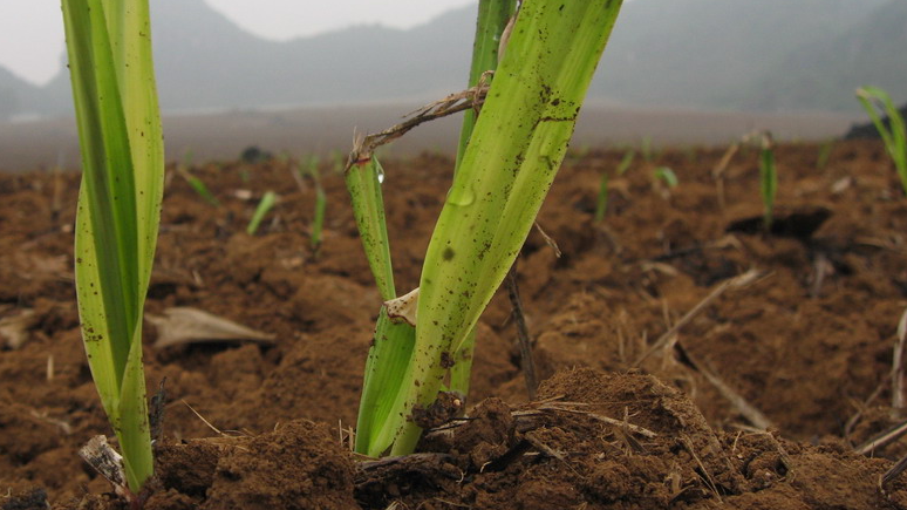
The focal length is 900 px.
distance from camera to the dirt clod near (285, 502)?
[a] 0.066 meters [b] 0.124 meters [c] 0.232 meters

c

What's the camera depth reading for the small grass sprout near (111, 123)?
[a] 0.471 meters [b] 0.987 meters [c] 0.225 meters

c

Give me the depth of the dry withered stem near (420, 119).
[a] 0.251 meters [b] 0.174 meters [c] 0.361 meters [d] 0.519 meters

a

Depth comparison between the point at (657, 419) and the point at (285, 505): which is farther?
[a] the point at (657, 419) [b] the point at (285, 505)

a

